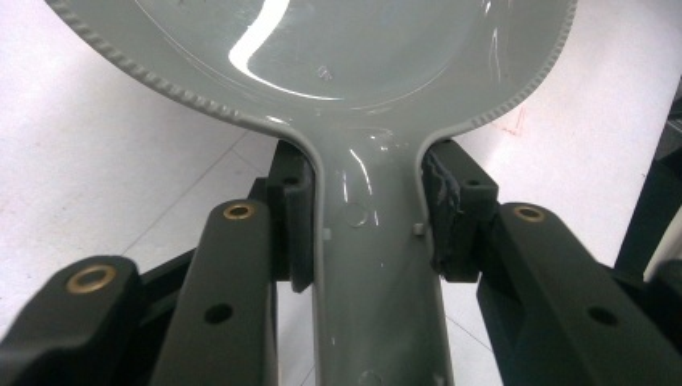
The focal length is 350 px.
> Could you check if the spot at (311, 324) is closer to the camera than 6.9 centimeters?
no
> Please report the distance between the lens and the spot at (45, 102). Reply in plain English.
Relative to the camera, the spot at (45, 102) sits at a depth of 16.2 centimeters.
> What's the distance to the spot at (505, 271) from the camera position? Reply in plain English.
From the look of it, the spot at (505, 271) is 7.2 centimeters from the camera.
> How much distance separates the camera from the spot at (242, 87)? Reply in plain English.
The spot at (242, 87) appears at a camera distance of 10.6 centimeters.
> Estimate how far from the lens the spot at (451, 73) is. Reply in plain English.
The camera is separated from the spot at (451, 73) by 12.1 centimeters.
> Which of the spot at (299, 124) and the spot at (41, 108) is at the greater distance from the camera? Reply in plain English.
Of the spot at (299, 124) and the spot at (41, 108), the one sitting further away is the spot at (41, 108).
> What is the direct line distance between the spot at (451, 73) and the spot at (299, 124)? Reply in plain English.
The Euclidean distance from the spot at (451, 73) to the spot at (299, 124) measures 5.9 centimeters.
